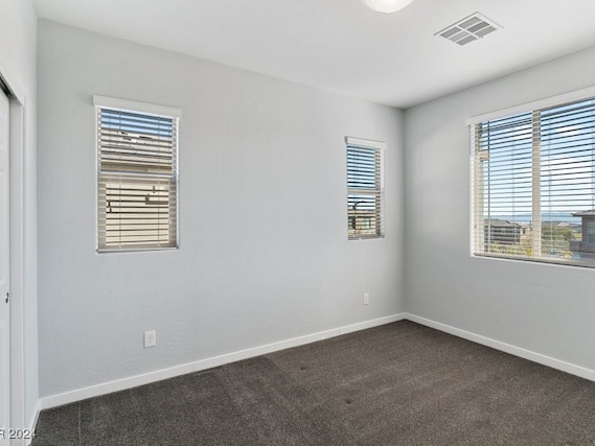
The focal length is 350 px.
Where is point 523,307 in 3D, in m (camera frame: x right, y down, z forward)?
(2.17, 0.81, 3.24)

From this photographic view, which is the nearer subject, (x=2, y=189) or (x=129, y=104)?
(x=2, y=189)

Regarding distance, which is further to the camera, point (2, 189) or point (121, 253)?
point (121, 253)

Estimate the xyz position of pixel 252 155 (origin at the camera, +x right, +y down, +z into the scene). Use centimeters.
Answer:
(-43, -65, 334)

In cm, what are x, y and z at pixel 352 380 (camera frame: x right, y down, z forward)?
(46, 130, 285)

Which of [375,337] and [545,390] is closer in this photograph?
[545,390]

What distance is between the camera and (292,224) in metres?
3.59

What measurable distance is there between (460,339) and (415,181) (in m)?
1.93

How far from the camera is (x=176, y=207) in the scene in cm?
299

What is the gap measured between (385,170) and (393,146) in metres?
0.35

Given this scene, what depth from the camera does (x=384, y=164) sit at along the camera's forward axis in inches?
170

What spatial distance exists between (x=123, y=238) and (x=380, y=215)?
9.35 ft

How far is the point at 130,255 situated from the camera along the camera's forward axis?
2802 mm

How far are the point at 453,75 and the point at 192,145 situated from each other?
258 cm

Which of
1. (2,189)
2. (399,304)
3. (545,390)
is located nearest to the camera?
(2,189)

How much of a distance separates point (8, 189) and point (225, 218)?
153 cm

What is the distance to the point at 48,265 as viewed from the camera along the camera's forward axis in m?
2.54

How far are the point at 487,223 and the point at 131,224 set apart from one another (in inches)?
136

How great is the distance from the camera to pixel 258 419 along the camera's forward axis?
7.71ft

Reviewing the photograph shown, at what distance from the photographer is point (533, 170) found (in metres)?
3.18

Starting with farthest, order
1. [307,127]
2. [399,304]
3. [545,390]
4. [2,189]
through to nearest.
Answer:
[399,304] > [307,127] > [545,390] > [2,189]

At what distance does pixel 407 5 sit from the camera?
223 cm

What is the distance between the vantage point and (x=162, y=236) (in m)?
2.97
